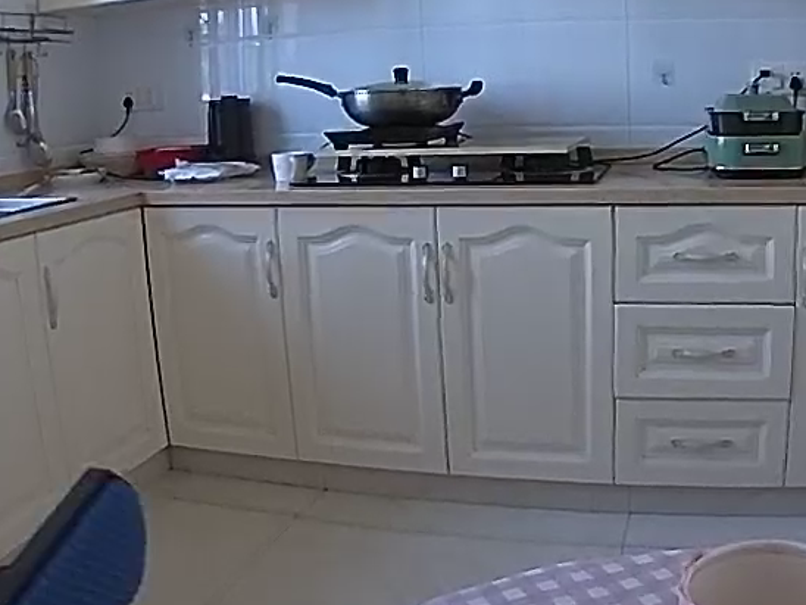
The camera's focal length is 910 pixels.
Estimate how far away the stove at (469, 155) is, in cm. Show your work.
True size: about 68.7 cm
Endpoints: (318, 157), (593, 154)
Size in the image = sqrt((593 - 318)^2 + (157 - 154)^2) = 275 px
Distance = focal length * true size / size in the image = 910 * 68.7 / 275 = 227.3 cm
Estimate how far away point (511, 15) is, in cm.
246.0
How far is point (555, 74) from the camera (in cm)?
245.9
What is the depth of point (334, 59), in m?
2.581
